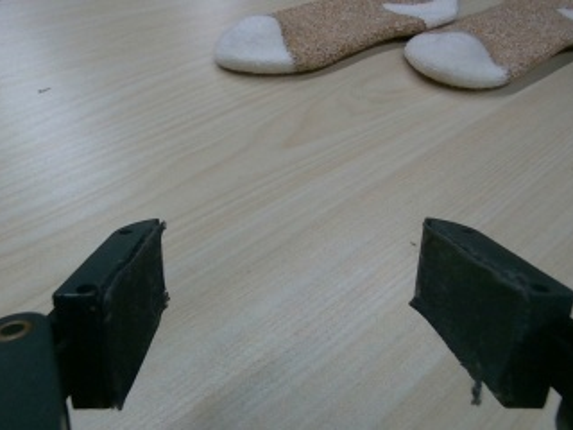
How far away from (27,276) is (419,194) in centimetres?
19.1

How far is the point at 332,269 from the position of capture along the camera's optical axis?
173 mm

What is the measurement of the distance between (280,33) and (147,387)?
0.264 metres

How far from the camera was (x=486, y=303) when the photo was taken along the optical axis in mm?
77

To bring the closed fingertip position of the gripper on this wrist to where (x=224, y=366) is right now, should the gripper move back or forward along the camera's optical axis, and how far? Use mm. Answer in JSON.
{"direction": "forward", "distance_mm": 26}

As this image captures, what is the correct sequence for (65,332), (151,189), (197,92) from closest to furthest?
1. (65,332)
2. (151,189)
3. (197,92)

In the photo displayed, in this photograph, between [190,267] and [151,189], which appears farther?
[151,189]

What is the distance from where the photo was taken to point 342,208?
198 millimetres

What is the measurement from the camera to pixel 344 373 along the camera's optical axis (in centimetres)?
14.3

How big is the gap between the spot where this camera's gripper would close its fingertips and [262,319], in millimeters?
54

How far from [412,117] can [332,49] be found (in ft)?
0.277

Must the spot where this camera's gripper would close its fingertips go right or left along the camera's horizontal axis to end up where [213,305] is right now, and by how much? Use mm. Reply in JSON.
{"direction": "left", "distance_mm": 31}

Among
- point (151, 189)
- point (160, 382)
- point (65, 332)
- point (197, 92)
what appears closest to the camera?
point (65, 332)

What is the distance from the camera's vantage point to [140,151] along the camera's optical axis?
0.215 metres

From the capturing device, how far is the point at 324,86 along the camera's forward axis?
0.905 ft

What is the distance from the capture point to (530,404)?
73mm

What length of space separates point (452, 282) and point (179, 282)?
0.111m

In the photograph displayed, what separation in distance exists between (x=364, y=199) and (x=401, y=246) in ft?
0.106

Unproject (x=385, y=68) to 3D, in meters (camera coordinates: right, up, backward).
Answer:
(0.075, 0.111, -0.299)

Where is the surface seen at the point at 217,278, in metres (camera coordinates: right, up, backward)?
(-0.030, -0.027, -0.165)

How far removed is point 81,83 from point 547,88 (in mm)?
335

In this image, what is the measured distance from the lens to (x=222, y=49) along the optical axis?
28.2cm

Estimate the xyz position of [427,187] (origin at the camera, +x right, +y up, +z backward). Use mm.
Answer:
(75, 15, -214)

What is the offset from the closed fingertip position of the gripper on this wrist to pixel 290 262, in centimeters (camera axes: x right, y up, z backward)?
(0.0, -1.4, -6.0)

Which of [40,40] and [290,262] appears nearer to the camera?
[290,262]

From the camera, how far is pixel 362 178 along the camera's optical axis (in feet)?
0.706

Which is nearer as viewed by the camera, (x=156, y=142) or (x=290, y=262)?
(x=290, y=262)
